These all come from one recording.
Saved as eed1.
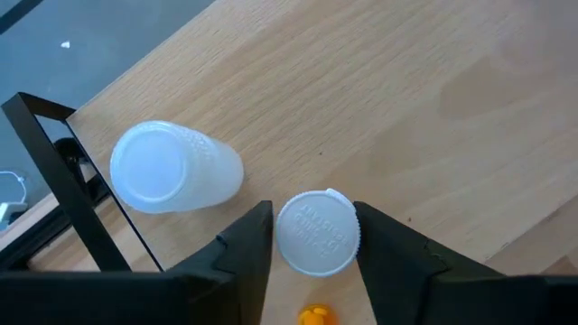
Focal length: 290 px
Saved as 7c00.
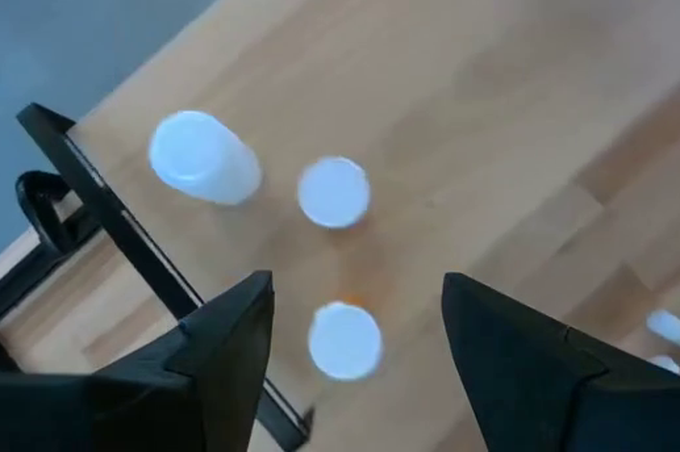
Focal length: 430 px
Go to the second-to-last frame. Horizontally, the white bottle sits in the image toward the left.
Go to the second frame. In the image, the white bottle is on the left.
